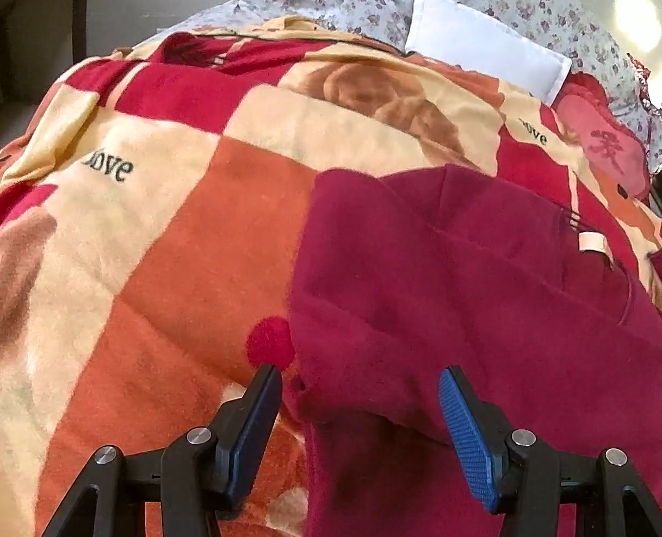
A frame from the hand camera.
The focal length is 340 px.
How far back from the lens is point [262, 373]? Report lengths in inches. It's about 4.2 in away.
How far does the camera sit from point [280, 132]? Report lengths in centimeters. 21.7 cm, roughly.
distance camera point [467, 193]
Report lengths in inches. It's 8.2 in away.
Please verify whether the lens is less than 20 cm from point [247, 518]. Yes.
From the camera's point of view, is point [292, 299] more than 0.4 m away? No.
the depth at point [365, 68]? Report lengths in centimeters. It's roughly 30.1 cm from the lens.
